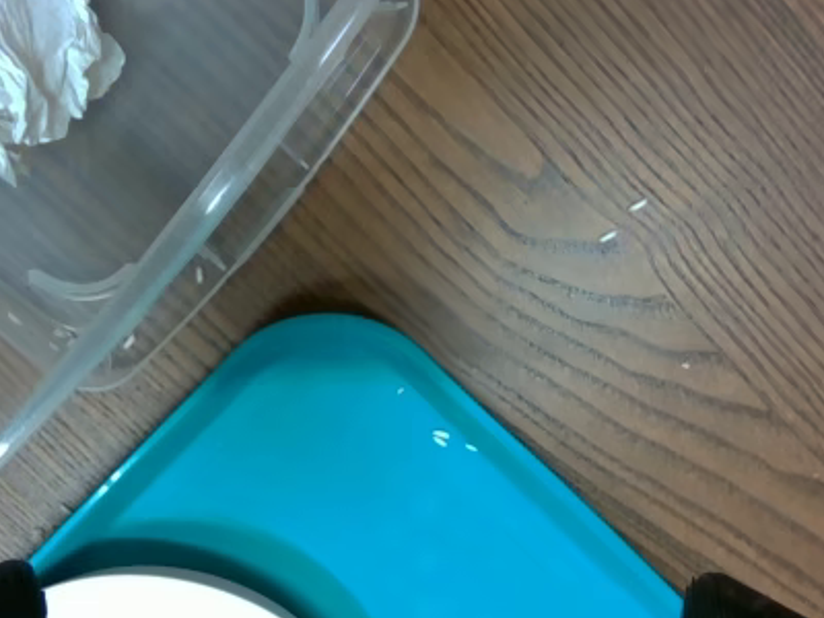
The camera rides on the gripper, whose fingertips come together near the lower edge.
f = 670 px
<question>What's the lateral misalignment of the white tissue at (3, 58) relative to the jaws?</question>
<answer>Left by 4.0 inches</answer>
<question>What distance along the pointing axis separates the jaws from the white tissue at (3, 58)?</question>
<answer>5.3 inches</answer>
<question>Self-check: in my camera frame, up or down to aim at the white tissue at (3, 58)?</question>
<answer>Up</answer>
